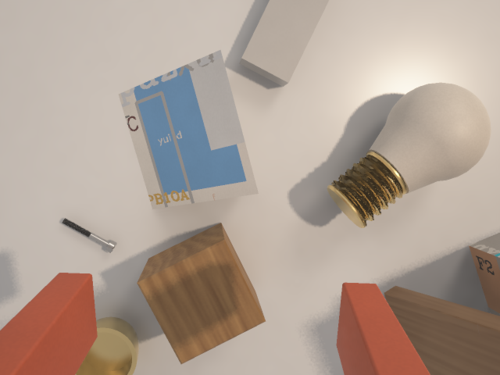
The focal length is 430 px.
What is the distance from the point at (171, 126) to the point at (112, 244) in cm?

6 cm.

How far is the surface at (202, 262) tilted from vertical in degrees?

90 degrees.

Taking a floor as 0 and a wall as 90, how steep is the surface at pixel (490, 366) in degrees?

73 degrees.

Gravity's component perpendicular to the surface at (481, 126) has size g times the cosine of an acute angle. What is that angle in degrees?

25 degrees.

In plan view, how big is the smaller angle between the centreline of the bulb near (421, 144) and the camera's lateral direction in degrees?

39 degrees.

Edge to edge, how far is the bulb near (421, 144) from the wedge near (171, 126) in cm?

3 cm.

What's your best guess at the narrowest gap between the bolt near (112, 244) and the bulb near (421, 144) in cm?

10 cm.

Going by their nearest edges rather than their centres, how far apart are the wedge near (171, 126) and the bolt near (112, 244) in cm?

2 cm.

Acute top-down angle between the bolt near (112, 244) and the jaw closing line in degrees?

30 degrees.

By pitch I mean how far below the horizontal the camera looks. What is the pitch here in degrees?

82 degrees.

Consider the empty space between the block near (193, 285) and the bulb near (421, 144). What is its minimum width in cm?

5 cm.

